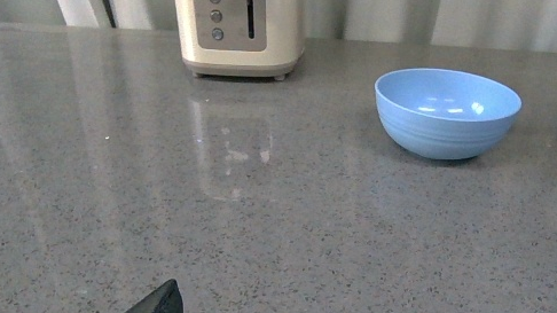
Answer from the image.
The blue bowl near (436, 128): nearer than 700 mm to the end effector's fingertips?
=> Yes
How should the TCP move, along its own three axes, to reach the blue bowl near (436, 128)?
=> Right: 82 mm, down: 66 mm and forward: 276 mm
